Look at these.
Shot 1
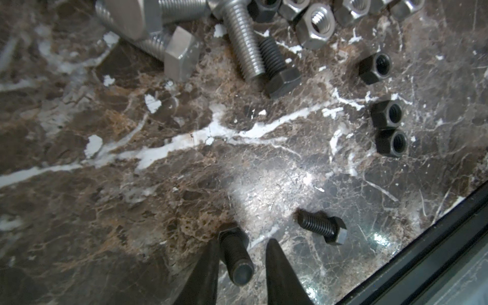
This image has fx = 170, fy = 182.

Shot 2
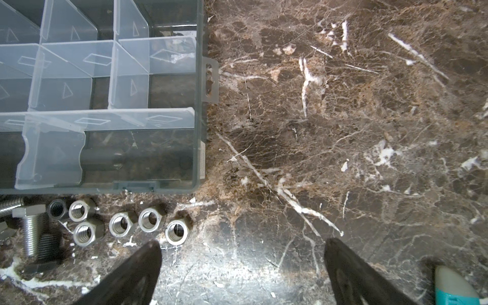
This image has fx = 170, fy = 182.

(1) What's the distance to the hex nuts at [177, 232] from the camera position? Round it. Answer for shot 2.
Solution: 7 inches
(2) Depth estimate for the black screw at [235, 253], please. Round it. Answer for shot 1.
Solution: 4 inches
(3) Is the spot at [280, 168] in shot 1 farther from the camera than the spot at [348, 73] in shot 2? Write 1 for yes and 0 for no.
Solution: 0
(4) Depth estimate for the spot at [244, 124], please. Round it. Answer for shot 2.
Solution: 8 inches
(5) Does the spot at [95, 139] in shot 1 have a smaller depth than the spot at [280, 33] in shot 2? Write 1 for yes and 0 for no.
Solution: 1
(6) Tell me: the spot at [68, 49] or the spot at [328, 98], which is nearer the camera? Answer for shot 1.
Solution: the spot at [68, 49]
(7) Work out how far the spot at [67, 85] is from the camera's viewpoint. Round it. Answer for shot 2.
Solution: 7 inches
